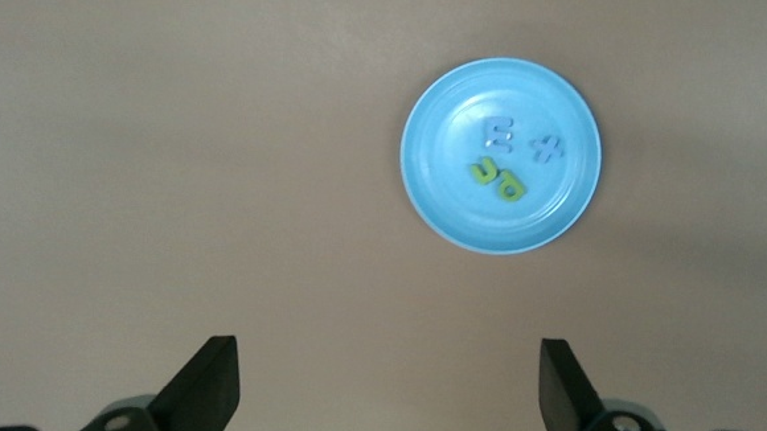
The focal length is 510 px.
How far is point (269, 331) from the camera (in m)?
0.62
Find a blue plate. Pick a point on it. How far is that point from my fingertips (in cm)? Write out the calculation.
Where the fingertips would meet: at (388, 368), depth ≈ 16.4 cm
Blue plate: at (500, 159), depth ≈ 53.6 cm
Forward = object depth - fingertip depth = 53.6 - 16.4 = 37.2 cm
Right of the fingertips ≈ 9.3 cm
Down from the fingertips ≈ -7.9 cm
Total distance = √(forward² + right² + down²) = √(37.2² + 9.3² + (-7.9)²) = 39.2 cm
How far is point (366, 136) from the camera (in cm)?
56.2
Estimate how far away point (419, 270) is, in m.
0.58
